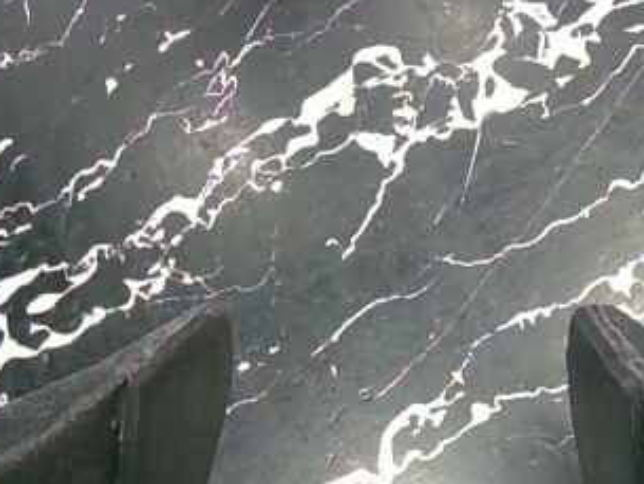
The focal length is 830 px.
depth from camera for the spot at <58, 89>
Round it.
0.40 m
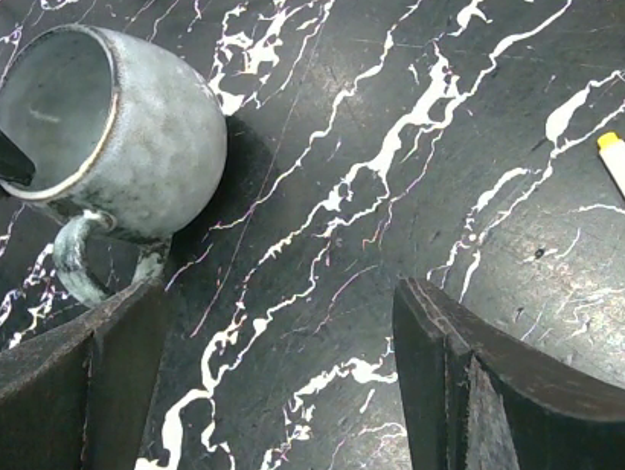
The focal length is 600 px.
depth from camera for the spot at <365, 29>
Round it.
0.30 m
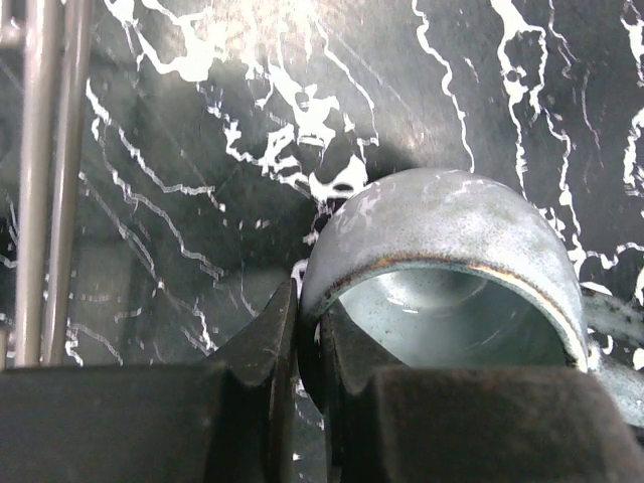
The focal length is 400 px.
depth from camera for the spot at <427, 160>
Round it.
0.19 m
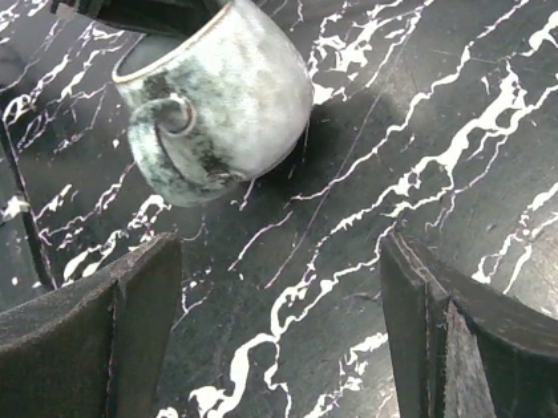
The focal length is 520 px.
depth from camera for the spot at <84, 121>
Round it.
0.44 m
